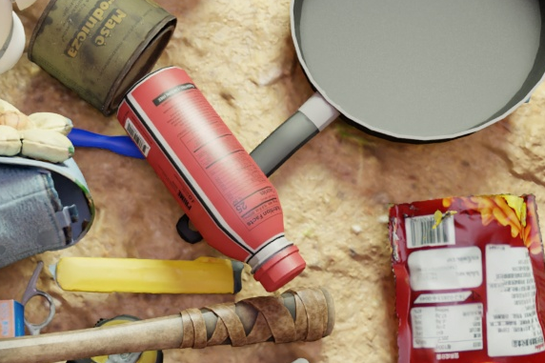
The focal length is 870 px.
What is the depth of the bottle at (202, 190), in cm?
63.3
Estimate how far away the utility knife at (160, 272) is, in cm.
65.0
